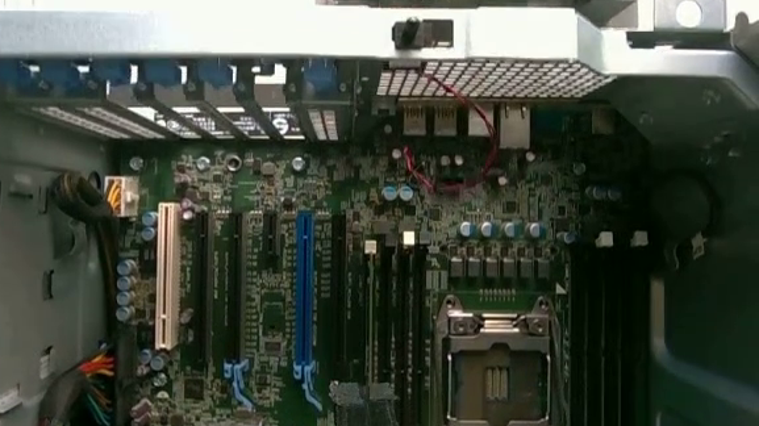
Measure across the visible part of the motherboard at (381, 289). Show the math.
Actual size ≈ 27.2 cm
Endpoints: (118, 311), (568, 274)
Apparent size = √((568 − 118)² + (311 − 274)²) = 452 px
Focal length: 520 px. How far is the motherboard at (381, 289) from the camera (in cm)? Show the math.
Distance = focal length × actual size / apparent size = 520 × 27.2 / 452 = 31.3 cm
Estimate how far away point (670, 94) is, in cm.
22.1
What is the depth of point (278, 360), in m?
0.315
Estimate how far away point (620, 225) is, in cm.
31.3
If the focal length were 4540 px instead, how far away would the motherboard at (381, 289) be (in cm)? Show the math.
Distance = focal length × actual size / apparent size = 4540 × 27.2 / 452 = 273.2 cm
